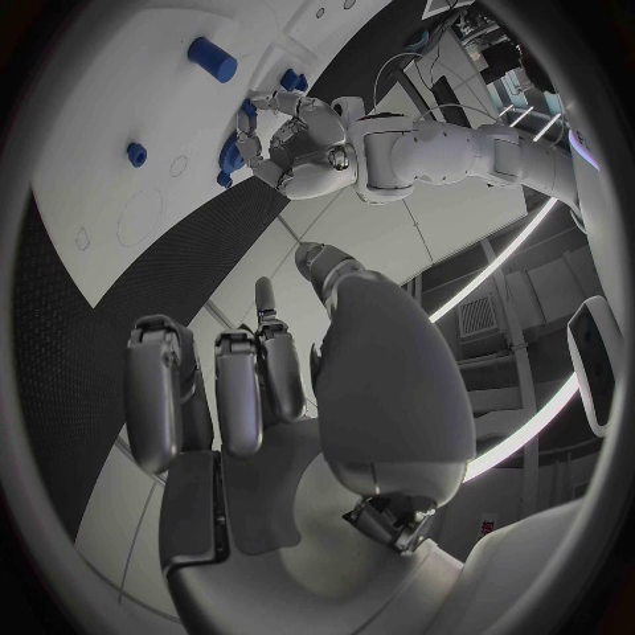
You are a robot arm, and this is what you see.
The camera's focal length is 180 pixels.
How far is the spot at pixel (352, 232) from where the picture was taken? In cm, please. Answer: Close to 119.2 cm.
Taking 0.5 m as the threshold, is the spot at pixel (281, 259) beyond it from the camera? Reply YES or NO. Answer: YES
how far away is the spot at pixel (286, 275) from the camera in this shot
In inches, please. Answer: Close to 45.8 in.
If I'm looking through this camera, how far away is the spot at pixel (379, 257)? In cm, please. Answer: Around 123.3 cm.
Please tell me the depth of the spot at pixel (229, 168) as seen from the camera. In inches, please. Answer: The depth is 8.6 in.
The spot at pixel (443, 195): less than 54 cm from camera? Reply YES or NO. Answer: NO
